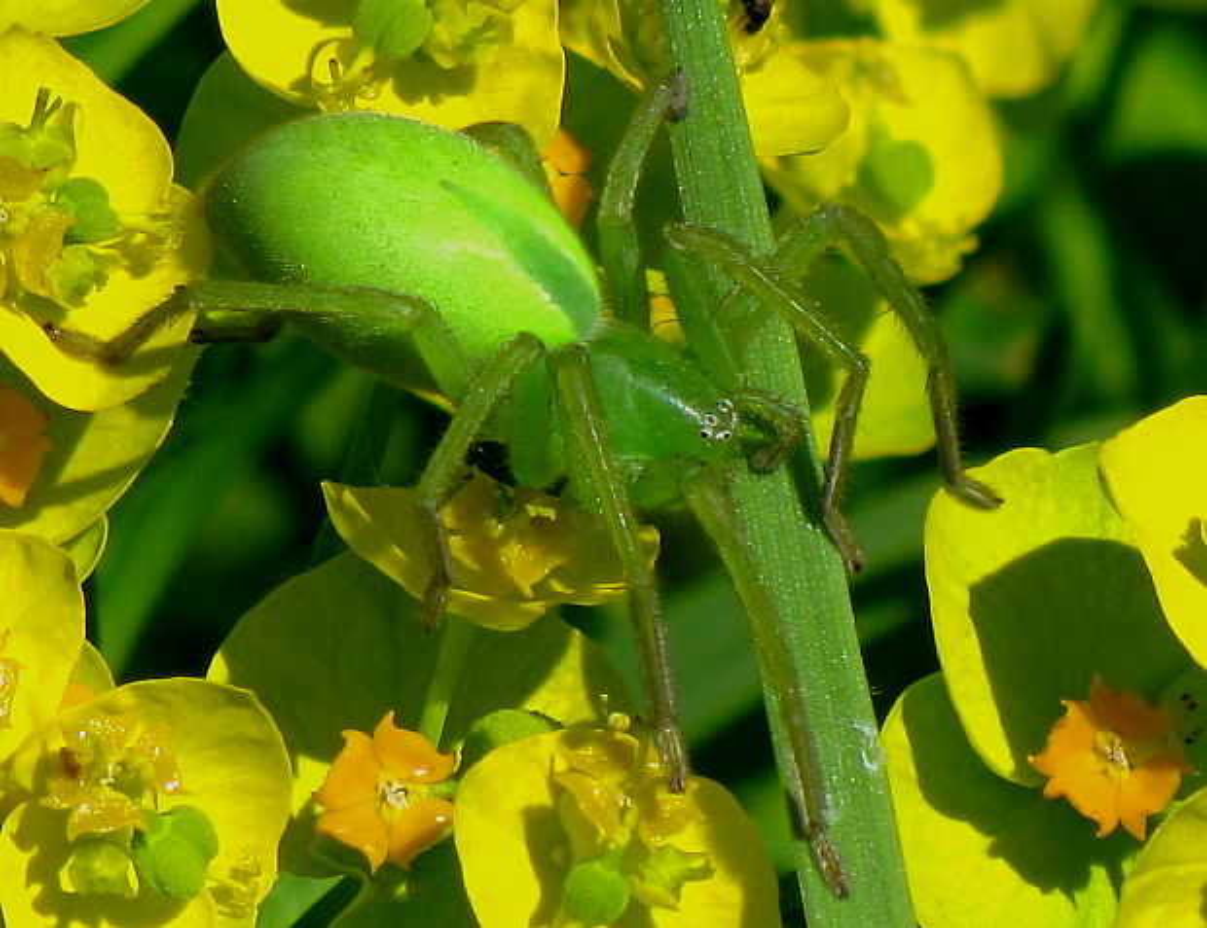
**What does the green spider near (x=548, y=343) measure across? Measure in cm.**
Roughly 1.8 centimeters.

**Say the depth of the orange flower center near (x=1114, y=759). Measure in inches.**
Around 2.8 inches.

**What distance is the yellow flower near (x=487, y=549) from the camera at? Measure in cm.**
Estimated at 7.1 centimeters.

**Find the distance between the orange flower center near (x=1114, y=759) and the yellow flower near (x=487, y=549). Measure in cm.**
Estimated: 1.5 centimeters.

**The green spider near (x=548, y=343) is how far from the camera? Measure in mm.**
It's about 78 millimeters away.

